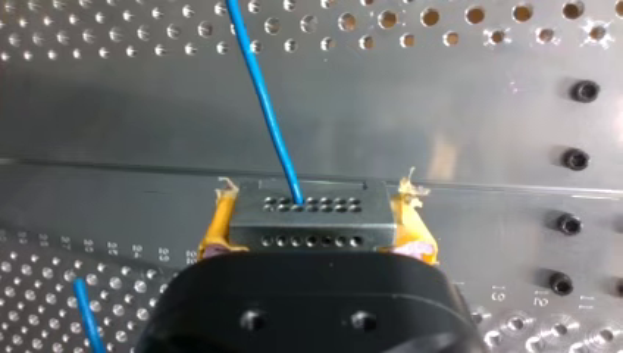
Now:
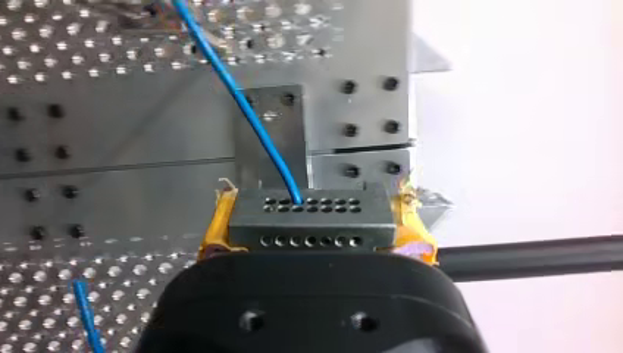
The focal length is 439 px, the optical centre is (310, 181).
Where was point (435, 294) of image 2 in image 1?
on the gripper
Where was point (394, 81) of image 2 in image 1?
out of view
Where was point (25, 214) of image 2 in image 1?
[538, 244]
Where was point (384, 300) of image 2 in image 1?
on the gripper
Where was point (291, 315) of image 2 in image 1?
on the gripper
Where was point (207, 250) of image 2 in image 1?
on the gripper
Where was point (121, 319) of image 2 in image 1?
out of view
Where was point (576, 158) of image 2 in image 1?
out of view
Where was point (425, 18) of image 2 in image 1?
out of view
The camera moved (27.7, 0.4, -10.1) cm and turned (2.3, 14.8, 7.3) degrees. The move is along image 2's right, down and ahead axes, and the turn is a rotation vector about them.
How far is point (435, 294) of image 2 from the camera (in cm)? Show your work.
Same point in image 1: it moves with the camera, so can't triangulate
Depth by eye ≈ 7.8 cm
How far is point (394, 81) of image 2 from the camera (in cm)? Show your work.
Same point in image 1: out of view, so can't triangulate
Depth by eye ≈ 31.5 cm
